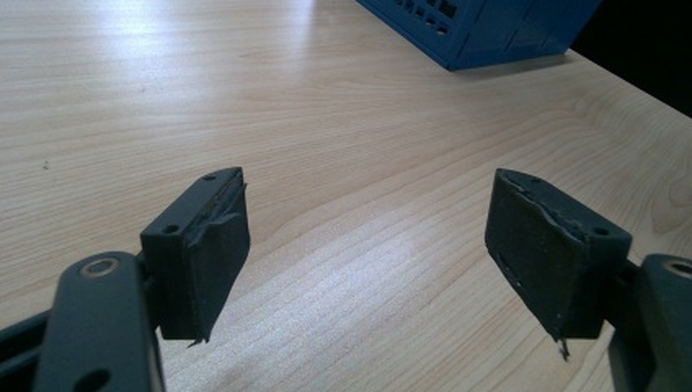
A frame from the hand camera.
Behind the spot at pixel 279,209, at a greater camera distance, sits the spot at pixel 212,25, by 0.117 m.
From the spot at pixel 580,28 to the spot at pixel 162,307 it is 0.573 m.
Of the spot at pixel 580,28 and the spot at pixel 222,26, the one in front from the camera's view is the spot at pixel 222,26.
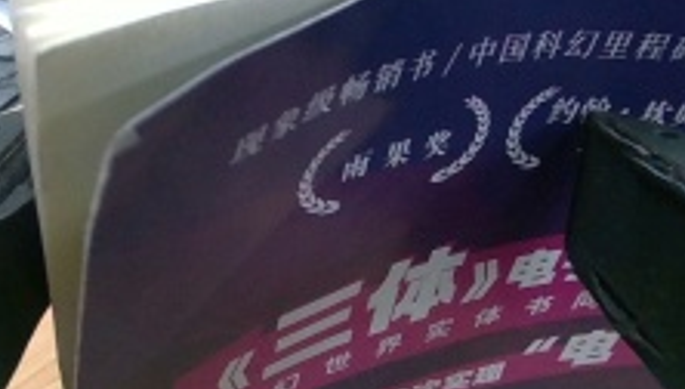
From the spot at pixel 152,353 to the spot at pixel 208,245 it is 0.020 m.
